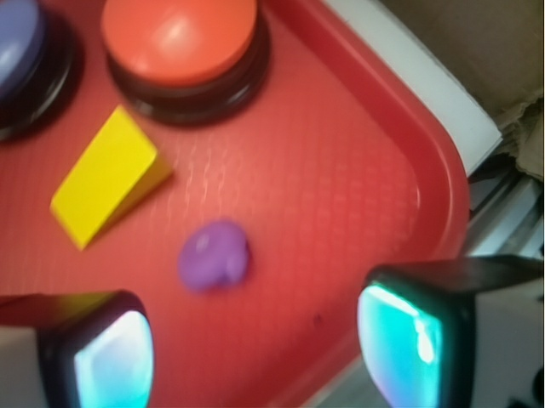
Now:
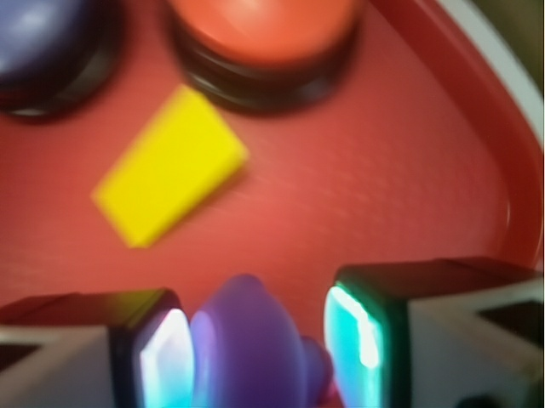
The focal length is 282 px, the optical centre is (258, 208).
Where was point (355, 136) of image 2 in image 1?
[274, 140]
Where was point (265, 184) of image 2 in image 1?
[194, 187]
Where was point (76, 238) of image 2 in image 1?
[36, 240]
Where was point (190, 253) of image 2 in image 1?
[130, 250]
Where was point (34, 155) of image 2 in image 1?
[4, 171]
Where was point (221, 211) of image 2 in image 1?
[156, 211]
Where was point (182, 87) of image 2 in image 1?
[119, 107]
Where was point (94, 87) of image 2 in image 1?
[50, 111]
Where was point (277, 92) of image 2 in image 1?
[195, 106]
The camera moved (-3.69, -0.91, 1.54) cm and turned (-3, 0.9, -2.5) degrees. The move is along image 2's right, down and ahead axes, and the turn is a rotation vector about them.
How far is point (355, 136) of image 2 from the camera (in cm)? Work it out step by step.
Match in image 1: (274, 140)
Lens distortion: small
With the camera's turn undone = (274, 140) rotated by (3, -0.9, 2.5) degrees = (273, 125)
Shift in x = 273 - 355 = -82 px
Pixels from centre = 273 - 258 = 15 px
Depth = (focal length * move right - pixels from centre * move ahead) / shift = (282 * (-3.69) - 15 * 1.54) / (-82) = (-1040.58 - 23.1) / (-82) = -1063.68 / (-82) = 13.0 cm
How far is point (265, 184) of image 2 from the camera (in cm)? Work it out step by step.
Match in image 1: (194, 187)
Lens distortion: small
With the camera's turn undone = (194, 187) rotated by (3, -0.9, 2.5) degrees = (190, 169)
Shift in x = 190 - 265 = -75 px
Pixels from centre = 190 - 258 = -68 px
Depth = (focal length * move right - pixels from centre * move ahead) / shift = (282 * (-3.69) - (-68) * 1.54) / (-75) = (-1040.58 - (-104.72)) / (-75) = -935.86 / (-75) = 12.5 cm
